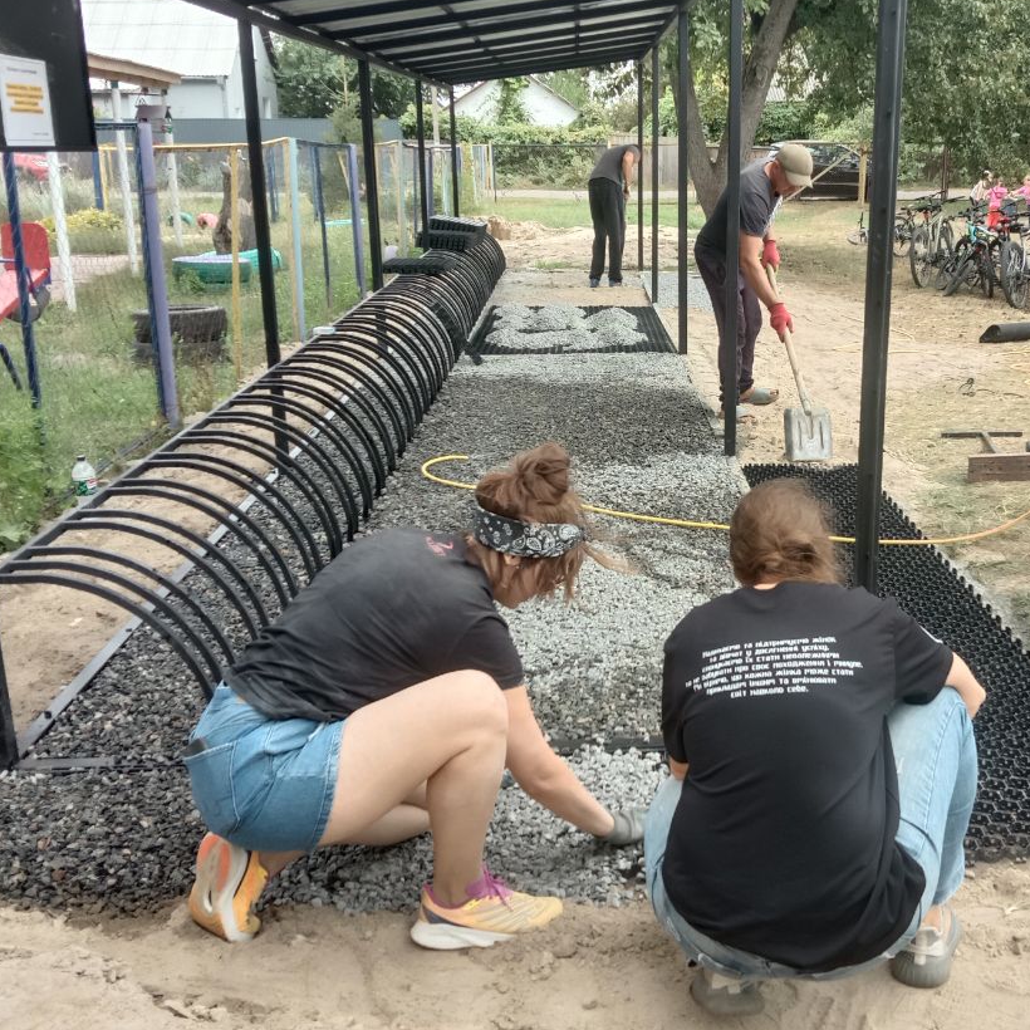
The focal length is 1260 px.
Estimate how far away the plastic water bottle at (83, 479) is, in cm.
629.3
